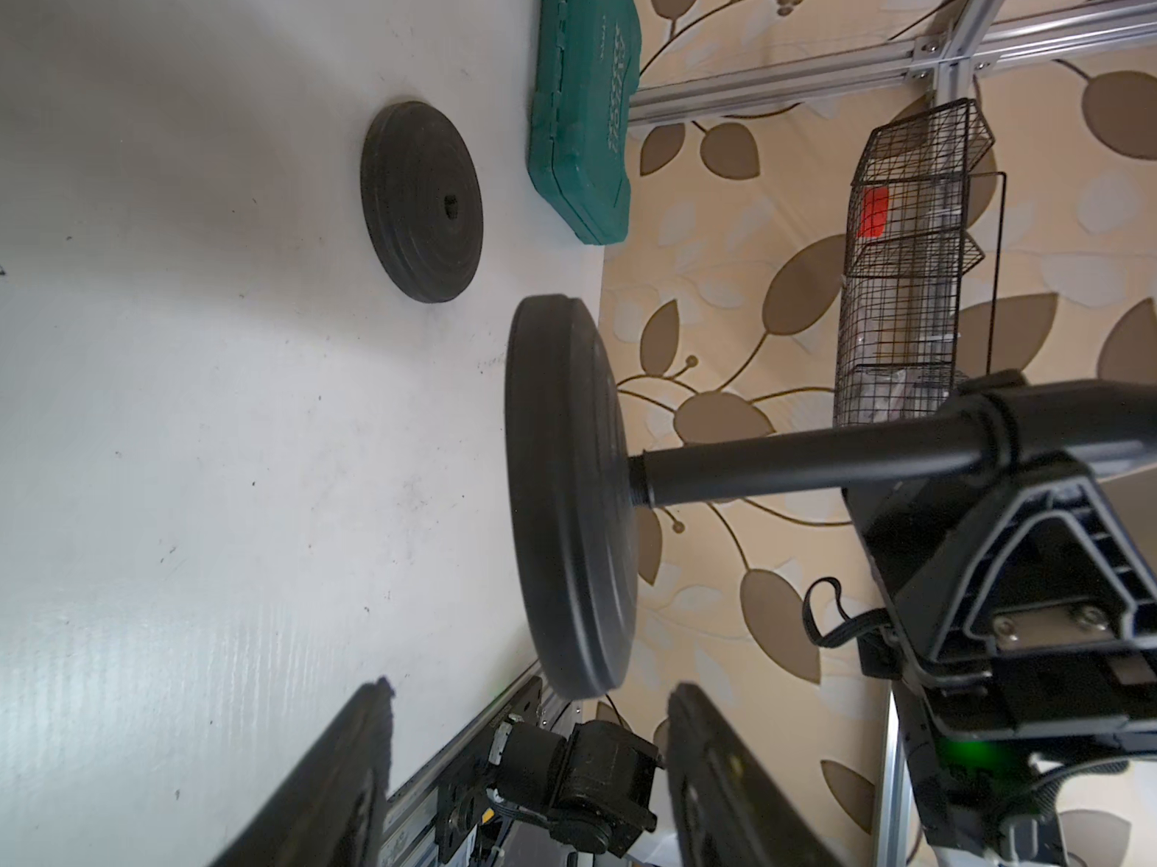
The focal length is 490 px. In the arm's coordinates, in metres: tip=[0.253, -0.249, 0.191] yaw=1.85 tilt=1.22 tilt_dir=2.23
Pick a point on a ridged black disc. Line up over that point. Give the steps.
Ridged black disc: pixel (423, 212)
Spot straight below the gripper: (35, 575)
Error right in the picture ≈ 0.178 m
Error up in the picture ≈ 0.151 m
Picture right, in the arm's axes = (cos(yaw), sin(yaw)) = (cos(1.85), sin(1.85)) = (-0.276, 0.961)
Picture up, in the arm's axes = (-sin(yaw), cos(yaw)) = (-0.961, -0.276)
Move = error right × picture right + error up × picture up = 0.178 × (-0.276, 0.961) + 0.151 × (-0.961, -0.276) = (-0.194, 0.129) m
Goal = tip + move = (0.253, -0.249) + (-0.194, 0.129) = (0.059, -0.120) m
Distance to move = √((-0.194)² + 0.129²) = 0.233 m
Already lined up (within 0.02 m)? 0.233 ≥ 0.02, so no
